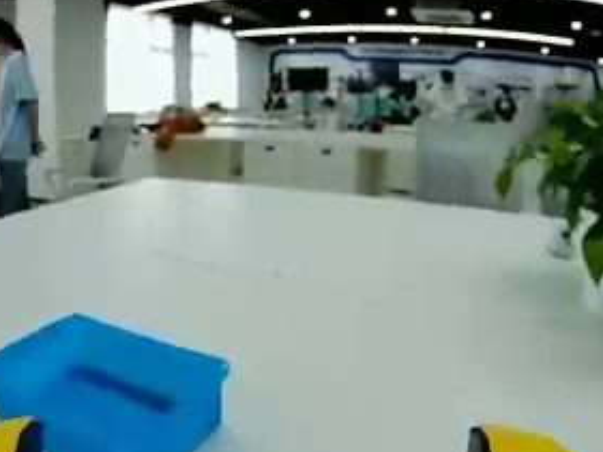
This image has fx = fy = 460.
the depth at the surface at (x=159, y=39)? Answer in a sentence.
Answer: The camera depth at the surface at (x=159, y=39) is 5.20 m.
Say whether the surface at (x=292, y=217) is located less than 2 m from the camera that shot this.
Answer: Yes
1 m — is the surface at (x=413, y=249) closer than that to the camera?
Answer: Yes
